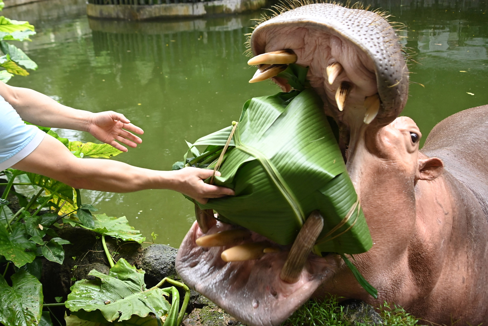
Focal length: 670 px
Operator: What's the distance from my viewpoint to the banana leaf wrapping at (284, 174)?
(A) 143 cm
(B) 233 cm
Robot: A
Operator: What's the distance from my viewpoint to the leaf with holes at (116, 295)?
(A) 54 cm
(B) 103 cm
(C) 29 cm
(D) 194 cm
Robot: D
Operator: Can you tell whether the banana leaf wrapping at (284, 174) is broader than 19 cm?
(A) No
(B) Yes
Robot: B
